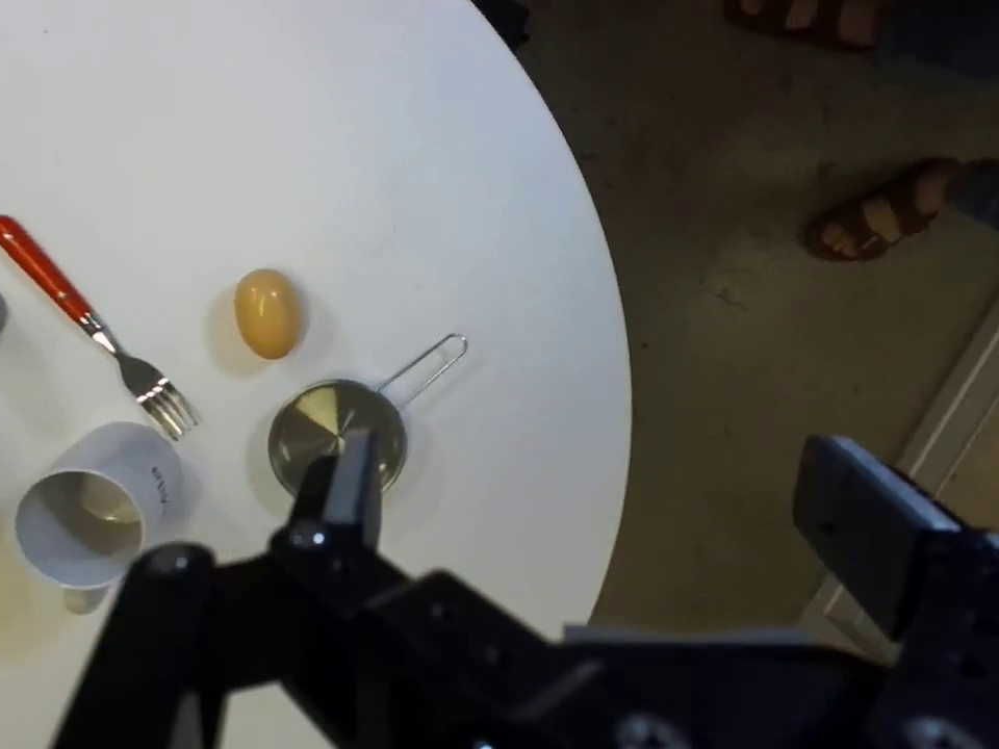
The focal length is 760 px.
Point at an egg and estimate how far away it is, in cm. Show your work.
Pixel: (267, 308)
Opposite edges: (260, 270), (277, 358)
Apparent size = sqrt((277 - 260)^2 + (358 - 270)^2) = 90 px
Actual size ≈ 6.0 cm
Distance = focal length * actual size / apparent size = 760 * 6.0 / 90 = 50.7 cm
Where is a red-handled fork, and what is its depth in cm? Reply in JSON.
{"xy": [147, 383], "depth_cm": 55.4}
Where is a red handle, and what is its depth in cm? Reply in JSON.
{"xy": [8, 232], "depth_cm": 51.5}
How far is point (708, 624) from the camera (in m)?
1.541
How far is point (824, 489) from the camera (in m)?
0.151
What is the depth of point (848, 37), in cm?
112.8
